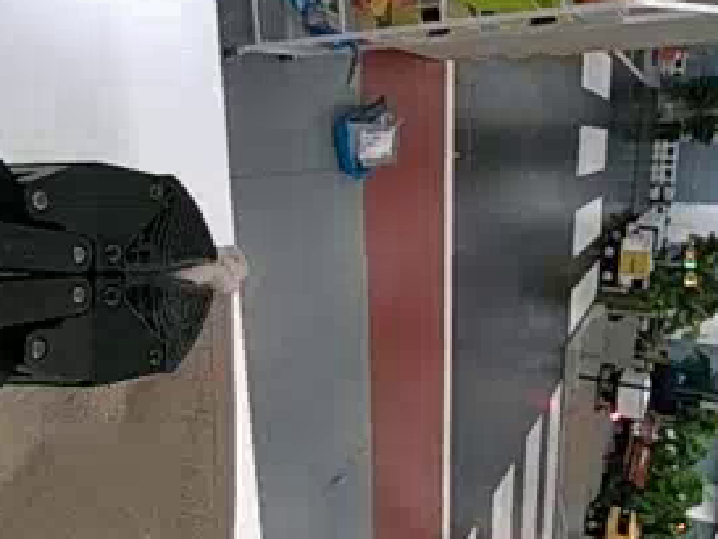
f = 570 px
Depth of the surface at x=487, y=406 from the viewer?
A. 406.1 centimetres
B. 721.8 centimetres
A.
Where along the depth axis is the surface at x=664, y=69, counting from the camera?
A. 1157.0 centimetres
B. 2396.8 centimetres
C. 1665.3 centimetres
A.
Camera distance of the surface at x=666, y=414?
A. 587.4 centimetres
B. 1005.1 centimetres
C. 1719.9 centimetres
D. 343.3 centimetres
B.
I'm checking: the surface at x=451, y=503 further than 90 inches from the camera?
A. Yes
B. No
A.
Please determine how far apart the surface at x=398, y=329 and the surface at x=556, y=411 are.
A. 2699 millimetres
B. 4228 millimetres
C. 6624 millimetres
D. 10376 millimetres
B.
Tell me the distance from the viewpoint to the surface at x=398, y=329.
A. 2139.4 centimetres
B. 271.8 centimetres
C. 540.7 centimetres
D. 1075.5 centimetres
B.
